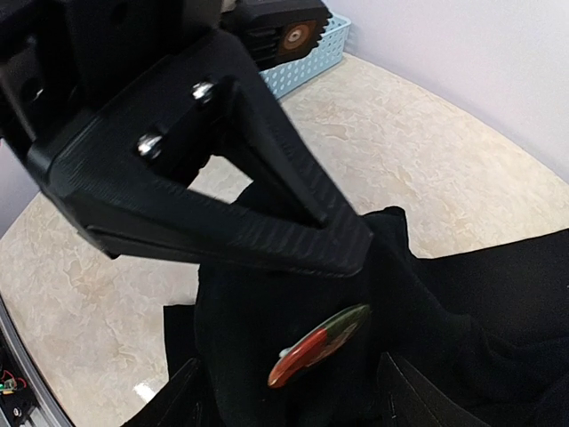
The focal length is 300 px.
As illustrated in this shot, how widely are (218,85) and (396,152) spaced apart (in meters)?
0.363

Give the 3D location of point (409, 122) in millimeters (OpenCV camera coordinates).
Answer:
(186, -138, 419)

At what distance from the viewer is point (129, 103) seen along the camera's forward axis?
0.061 m

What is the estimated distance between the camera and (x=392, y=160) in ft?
1.265

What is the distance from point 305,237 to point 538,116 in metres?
0.508

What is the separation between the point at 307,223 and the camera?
91 mm

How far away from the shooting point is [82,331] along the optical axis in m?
0.285

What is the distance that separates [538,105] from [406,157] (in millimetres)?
253

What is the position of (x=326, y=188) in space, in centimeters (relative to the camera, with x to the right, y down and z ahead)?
(1.1, -0.7, 8.6)

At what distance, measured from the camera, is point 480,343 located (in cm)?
26.2

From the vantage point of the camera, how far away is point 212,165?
1.272ft

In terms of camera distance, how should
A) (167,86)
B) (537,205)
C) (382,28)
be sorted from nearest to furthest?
(167,86), (537,205), (382,28)

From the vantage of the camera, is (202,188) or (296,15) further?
(202,188)

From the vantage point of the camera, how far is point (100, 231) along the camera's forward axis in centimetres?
6.5

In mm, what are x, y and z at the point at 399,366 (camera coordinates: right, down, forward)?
(33, 44, 76)

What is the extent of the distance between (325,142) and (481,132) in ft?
0.877

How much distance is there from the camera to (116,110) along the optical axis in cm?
5.9

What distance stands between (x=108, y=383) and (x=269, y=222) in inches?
12.82

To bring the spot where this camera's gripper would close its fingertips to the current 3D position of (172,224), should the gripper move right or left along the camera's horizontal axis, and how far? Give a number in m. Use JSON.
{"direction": "left", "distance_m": 0.025}

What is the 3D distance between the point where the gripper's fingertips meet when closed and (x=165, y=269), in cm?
26.8

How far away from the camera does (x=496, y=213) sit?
0.344 m

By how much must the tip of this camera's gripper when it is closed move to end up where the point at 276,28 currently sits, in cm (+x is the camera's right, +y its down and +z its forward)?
(-0.6, -13.2, 1.9)

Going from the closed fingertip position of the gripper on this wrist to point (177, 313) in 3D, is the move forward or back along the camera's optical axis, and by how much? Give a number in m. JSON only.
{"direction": "forward", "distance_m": 0.198}

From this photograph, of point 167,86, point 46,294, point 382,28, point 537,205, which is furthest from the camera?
point 382,28

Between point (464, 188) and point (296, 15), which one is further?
point (464, 188)

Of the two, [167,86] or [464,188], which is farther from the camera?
[464,188]

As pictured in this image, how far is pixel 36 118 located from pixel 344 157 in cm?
36.9
